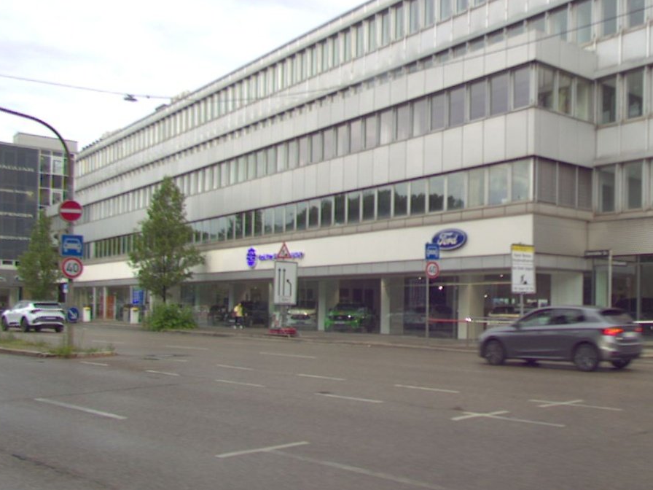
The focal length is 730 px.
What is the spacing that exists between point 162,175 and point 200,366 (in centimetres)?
4211

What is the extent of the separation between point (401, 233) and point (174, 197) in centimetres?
2125

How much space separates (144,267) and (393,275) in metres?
22.0

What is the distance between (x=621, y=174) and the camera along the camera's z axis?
27649 millimetres

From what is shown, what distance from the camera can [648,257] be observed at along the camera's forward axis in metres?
25.7

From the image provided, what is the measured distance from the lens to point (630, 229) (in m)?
26.5

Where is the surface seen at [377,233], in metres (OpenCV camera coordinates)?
(2.41, -0.50, 34.45)

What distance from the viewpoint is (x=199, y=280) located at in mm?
51239

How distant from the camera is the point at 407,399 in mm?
10893

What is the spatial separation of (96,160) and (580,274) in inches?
2655

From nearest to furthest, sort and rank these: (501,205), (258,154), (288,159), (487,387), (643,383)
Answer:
(487,387)
(643,383)
(501,205)
(288,159)
(258,154)

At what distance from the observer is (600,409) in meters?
9.43

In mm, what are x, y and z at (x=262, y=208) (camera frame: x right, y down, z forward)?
(-3661, -2038, 44124)

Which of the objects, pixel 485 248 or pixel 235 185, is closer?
pixel 485 248

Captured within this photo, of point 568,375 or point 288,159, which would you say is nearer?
point 568,375

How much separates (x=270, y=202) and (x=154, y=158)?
2987cm

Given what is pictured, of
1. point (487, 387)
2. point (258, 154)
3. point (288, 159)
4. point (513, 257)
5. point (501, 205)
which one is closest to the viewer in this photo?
point (487, 387)

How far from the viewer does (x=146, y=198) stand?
198 feet

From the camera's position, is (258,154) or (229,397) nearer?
(229,397)

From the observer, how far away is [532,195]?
2689 cm

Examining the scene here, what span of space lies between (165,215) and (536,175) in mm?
28411

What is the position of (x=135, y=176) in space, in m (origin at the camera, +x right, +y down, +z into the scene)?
(-18.15, -6.28, 74.29)

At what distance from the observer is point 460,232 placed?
29.5 metres
